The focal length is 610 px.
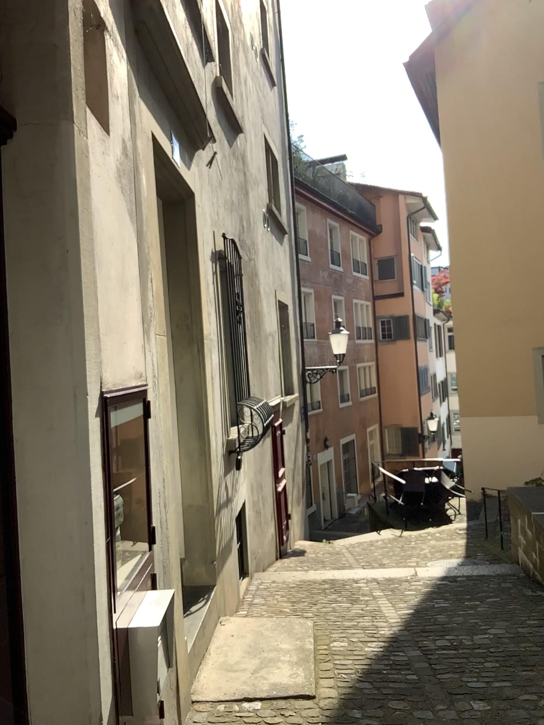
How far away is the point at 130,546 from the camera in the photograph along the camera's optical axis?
8.34 feet

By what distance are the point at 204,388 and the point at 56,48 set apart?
2.80 metres

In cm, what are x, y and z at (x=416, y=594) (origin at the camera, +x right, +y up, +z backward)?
(114, -186, -482)

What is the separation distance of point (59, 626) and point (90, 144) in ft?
5.01

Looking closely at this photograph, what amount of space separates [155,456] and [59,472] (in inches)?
38.4

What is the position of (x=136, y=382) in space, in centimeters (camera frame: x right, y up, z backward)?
(-54, -9, -239)

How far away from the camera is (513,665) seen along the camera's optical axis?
3441 millimetres

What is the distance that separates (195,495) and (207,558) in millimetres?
450

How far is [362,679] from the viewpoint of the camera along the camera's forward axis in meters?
3.26

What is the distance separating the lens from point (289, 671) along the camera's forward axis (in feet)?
11.0

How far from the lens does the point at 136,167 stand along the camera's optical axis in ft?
8.33

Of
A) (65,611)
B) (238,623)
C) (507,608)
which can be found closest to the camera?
(65,611)

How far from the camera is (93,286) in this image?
6.15ft

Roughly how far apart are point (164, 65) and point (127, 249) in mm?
1434

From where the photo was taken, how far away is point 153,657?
2113 mm

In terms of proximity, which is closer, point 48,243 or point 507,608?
point 48,243

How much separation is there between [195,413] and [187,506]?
646 millimetres

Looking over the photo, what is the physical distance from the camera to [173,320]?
4.34 meters

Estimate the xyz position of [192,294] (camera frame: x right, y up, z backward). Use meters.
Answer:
(-0.59, 0.48, -4.46)

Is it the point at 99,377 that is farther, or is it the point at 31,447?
the point at 99,377

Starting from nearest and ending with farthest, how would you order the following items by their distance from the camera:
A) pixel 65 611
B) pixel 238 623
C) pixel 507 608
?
pixel 65 611 → pixel 238 623 → pixel 507 608

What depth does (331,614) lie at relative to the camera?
4371 mm
